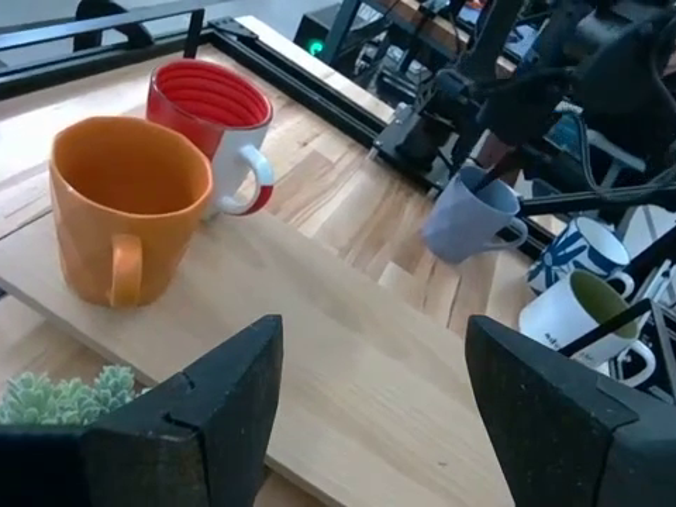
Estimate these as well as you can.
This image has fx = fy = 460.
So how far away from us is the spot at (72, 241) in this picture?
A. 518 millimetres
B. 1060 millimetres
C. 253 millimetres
C
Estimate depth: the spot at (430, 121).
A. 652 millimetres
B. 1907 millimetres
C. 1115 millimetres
A
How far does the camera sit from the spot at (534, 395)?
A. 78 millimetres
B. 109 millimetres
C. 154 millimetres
A
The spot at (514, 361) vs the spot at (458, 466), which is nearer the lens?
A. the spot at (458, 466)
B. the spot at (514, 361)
B
